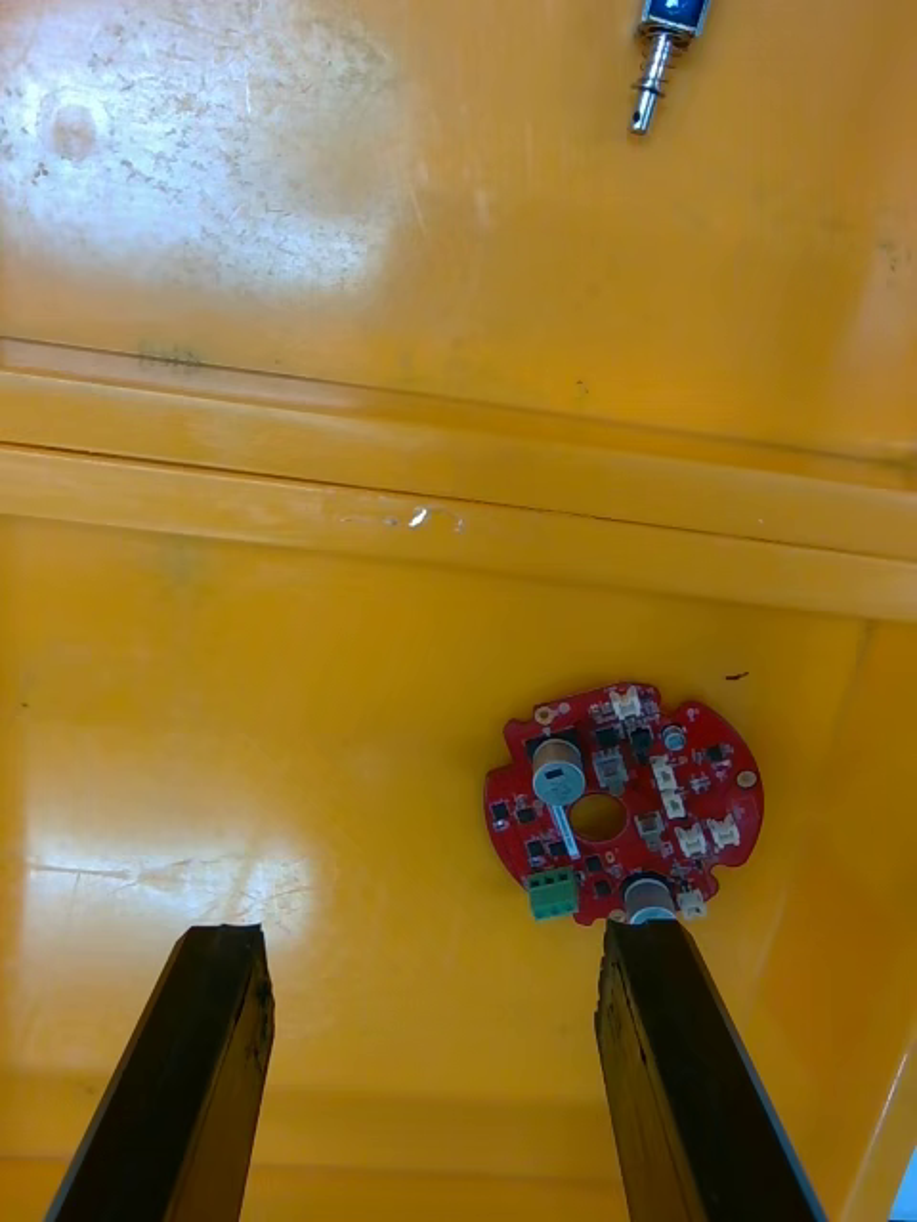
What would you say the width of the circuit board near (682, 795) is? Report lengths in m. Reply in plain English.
The real-world width of the circuit board near (682, 795) is close to 0.092 m.
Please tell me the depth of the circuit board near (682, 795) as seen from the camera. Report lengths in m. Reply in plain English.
Along the camera's viewing axis, the circuit board near (682, 795) is 0.246 m out.
